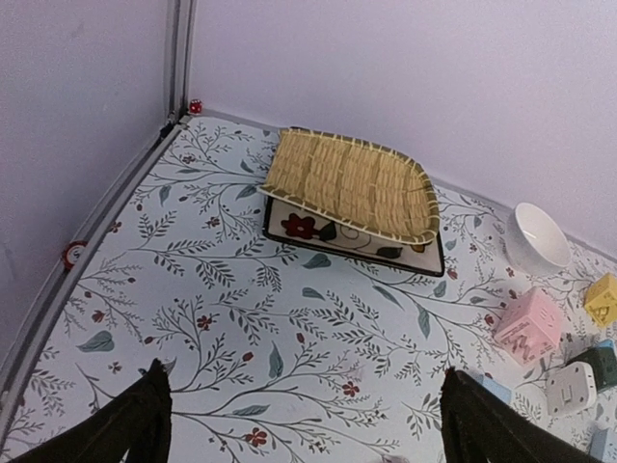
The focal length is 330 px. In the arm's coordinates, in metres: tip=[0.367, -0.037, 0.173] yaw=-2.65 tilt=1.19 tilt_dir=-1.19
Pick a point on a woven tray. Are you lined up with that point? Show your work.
Woven tray: pixel (352, 183)
Where the gripper would land if it went straight down: (251, 436)
Error right in the picture ≈ 0.097 m
Error up in the picture ≈ 0.289 m
Picture right, in the arm's axes = (cos(yaw), sin(yaw)) = (cos(-2.65), sin(-2.65)) = (-0.882, -0.472)
Picture up, in the arm's axes = (-sin(yaw), cos(yaw)) = (0.472, -0.882)
Move = error right × picture right + error up × picture up = 0.097 × (-0.882, -0.472) + 0.289 × (0.472, -0.882) = (0.051, -0.301) m
Target = tip + move = (0.367, -0.037) + (0.051, -0.301) = (0.418, -0.338) m
Length of the move = √(0.051² + (-0.301)²) = 0.305 m
Lined up (within 0.02 m)? 0.305 ≥ 0.02, so no
